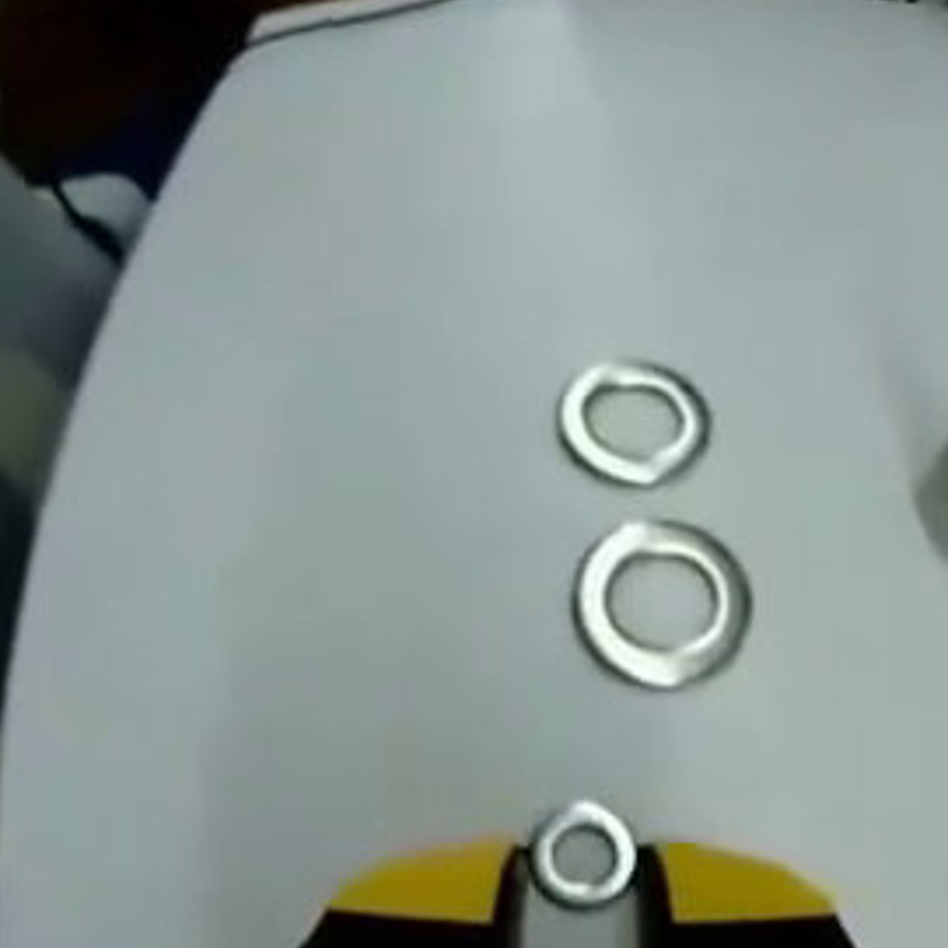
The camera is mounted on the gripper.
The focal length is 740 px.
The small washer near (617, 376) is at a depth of 0.18 metres.
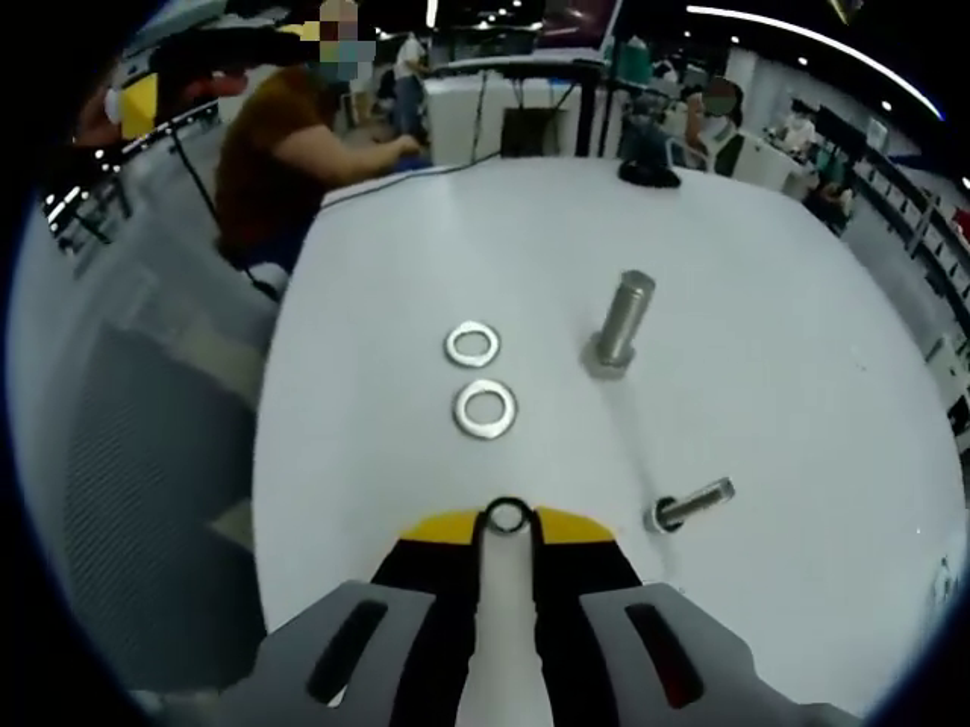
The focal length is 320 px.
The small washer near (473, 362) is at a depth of 0.20 metres.
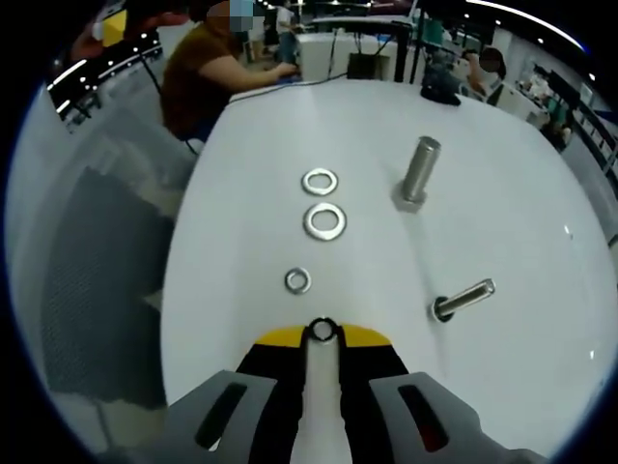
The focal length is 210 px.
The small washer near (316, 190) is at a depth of 0.19 metres.
